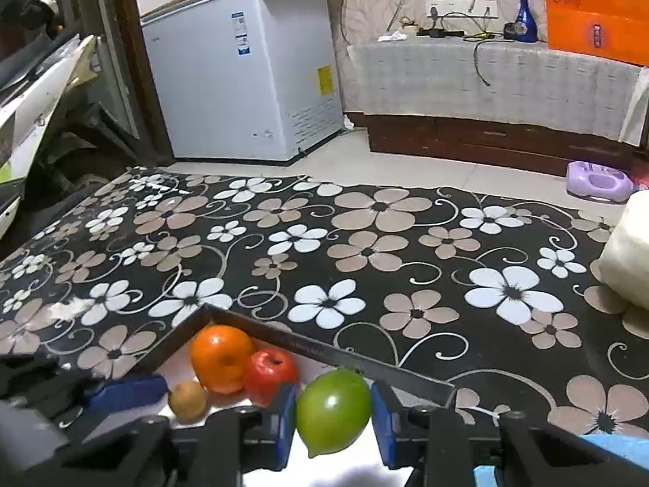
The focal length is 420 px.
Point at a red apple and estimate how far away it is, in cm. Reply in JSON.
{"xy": [268, 368], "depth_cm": 23.2}
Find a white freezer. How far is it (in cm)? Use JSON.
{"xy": [244, 68], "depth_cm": 163.9}
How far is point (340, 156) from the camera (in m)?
1.873
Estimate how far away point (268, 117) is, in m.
1.746
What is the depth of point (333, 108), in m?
2.065
